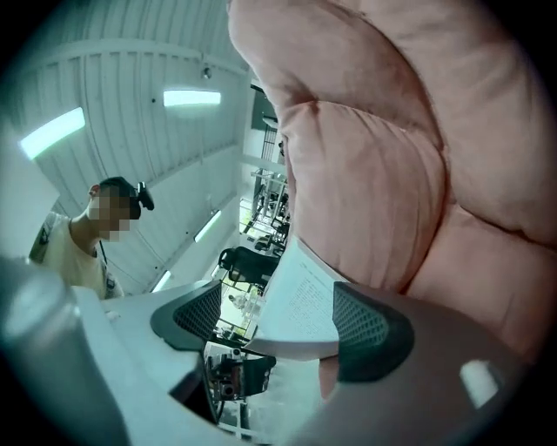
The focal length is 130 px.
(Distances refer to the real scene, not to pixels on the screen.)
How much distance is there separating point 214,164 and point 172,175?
1.352m

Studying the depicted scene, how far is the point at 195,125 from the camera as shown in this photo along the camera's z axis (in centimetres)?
195.8

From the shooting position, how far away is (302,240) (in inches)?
6.73

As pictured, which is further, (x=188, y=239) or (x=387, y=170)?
(x=188, y=239)

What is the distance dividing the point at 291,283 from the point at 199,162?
291.3 cm

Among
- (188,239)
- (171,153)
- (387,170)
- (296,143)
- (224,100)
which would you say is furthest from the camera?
(188,239)

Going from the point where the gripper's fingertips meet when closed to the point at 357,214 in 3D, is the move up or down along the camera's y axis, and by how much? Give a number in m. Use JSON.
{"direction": "up", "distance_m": 0.056}

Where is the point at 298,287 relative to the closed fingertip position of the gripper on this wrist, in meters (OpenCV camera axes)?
(0.037, 0.039, 0.057)

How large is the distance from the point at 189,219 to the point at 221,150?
182.2cm

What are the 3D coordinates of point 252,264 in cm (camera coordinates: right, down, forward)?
(-24.7, 49.5, 135.3)

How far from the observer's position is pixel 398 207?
0.325 feet

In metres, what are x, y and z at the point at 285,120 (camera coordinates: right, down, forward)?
(0.013, -0.137, 0.162)

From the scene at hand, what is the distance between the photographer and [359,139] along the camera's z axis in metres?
0.107

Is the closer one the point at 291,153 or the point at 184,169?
the point at 291,153

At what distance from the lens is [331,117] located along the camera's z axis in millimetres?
119

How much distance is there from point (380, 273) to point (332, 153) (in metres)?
0.136

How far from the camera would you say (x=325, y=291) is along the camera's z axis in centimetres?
13.9

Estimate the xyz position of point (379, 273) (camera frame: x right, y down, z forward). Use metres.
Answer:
(0.110, 0.059, 0.115)

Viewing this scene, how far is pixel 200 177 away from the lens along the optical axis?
2.745 m

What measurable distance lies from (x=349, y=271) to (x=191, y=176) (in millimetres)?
3111

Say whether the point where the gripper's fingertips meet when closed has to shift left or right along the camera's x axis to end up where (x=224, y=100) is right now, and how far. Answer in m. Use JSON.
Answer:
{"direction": "left", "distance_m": 1.152}

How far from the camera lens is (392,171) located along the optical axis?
9.5cm

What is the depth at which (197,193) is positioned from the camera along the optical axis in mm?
2876

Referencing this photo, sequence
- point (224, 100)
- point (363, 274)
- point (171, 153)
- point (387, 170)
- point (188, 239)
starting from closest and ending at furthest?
1. point (387, 170)
2. point (363, 274)
3. point (171, 153)
4. point (224, 100)
5. point (188, 239)

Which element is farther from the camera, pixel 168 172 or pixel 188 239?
pixel 188 239

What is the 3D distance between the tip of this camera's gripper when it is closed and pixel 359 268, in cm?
9.9

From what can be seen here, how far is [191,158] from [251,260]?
235.4cm
